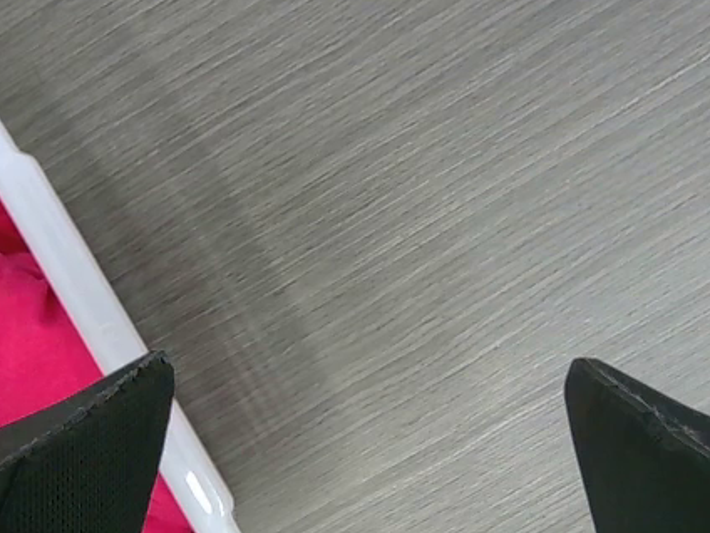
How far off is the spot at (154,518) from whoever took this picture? 279 millimeters
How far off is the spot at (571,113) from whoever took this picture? 315 millimeters
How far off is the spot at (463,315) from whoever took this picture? 321 millimeters
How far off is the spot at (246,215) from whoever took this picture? 328 millimeters
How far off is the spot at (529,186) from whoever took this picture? 317 millimeters
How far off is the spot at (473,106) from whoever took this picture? 318 millimeters
